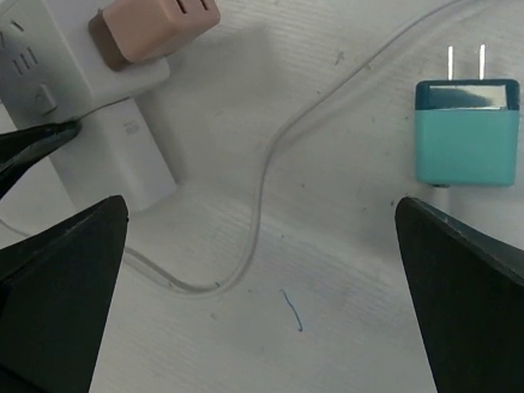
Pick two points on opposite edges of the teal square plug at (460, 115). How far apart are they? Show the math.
Physical size ≈ 4.0 cm
Opposite edges: (415, 115), (519, 115)
Size in the image = 519 - 415 = 104 px
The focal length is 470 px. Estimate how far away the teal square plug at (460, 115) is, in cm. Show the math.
Distance from the camera = focal length · physical size / size in the image = 470 · 4.0 / 104 = 18.1 cm
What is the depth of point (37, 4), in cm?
20.0
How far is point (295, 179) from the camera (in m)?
0.249
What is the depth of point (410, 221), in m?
0.136
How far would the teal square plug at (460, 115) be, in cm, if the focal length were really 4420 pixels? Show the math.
Distance from the camera = focal length · physical size / size in the image = 4420 · 4.0 / 104 = 170.0 cm
